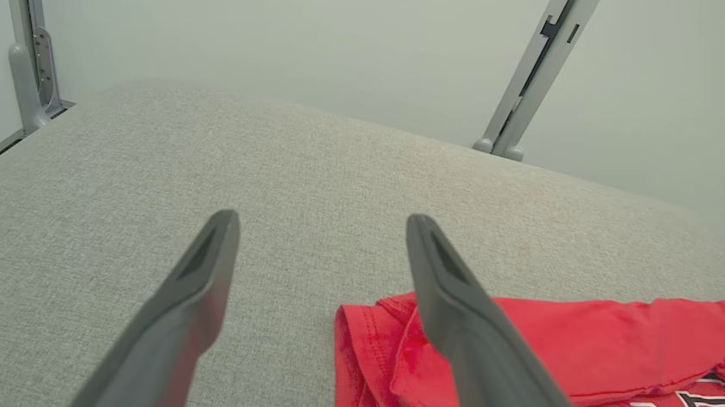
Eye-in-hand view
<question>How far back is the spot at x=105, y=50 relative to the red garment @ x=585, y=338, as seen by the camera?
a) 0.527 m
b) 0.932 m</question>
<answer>a) 0.527 m</answer>
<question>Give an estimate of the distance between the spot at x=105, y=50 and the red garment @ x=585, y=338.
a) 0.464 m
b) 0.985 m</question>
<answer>b) 0.985 m</answer>
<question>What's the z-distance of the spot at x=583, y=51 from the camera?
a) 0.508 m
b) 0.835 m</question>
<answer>b) 0.835 m</answer>
